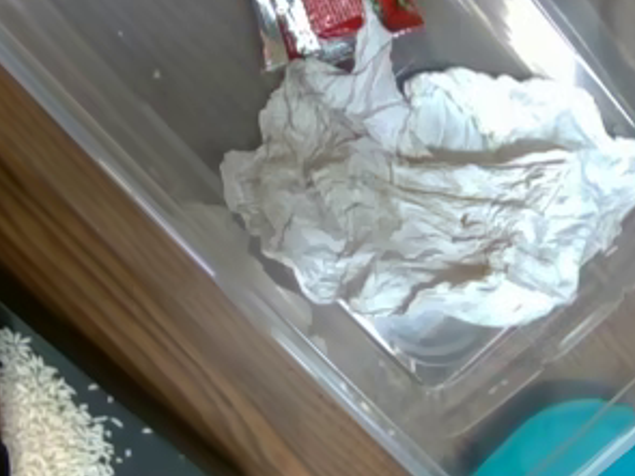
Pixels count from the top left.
What distance is the crumpled napkin at [448, 216] from the camera at? Say it as you would aloud.
twenty-nine centimetres

What distance separates point [629, 37] from the camera? Say it as you would aloud.
thirty-one centimetres

Estimate the distance between the camera and point [128, 350]. Say it as you would aloud.
thirty-three centimetres

please estimate depth for point [115, 48]
Say it as you would aloud.
thirty centimetres

Is point [521, 26] more than 40 centimetres from where the picture was taken? (Y/N)
N

Who is nearer to the camera, point [399, 121] or point [530, 365]?
point [399, 121]

What is the depth value of point [31, 11]? Say it as you would aloud.
twenty-nine centimetres

